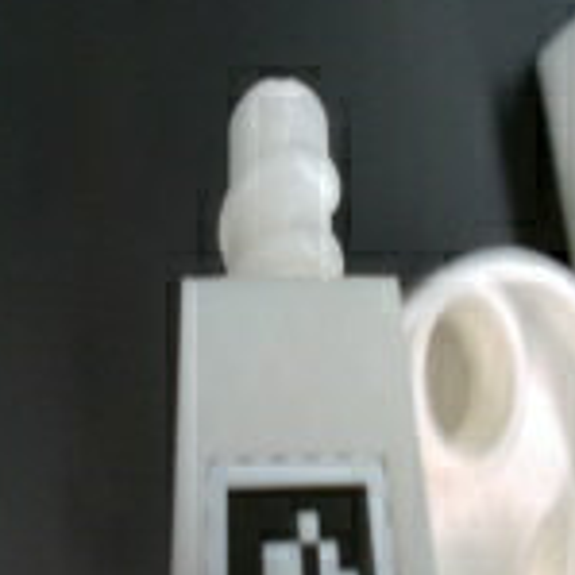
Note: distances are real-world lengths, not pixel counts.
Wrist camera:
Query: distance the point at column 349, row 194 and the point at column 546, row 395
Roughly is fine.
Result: 0.07 m.
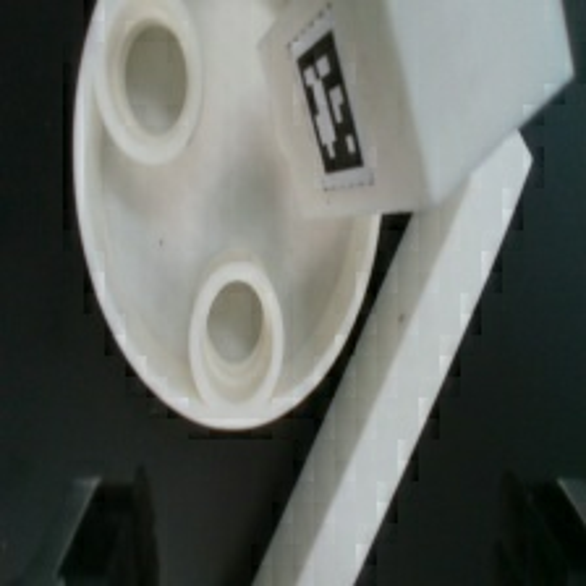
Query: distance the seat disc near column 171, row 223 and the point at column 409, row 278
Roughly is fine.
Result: 0.09 m.
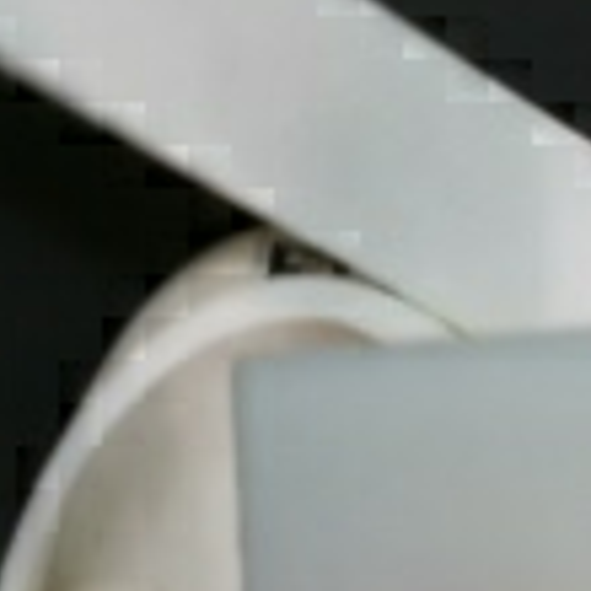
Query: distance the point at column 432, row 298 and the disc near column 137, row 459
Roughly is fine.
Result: 0.06 m.
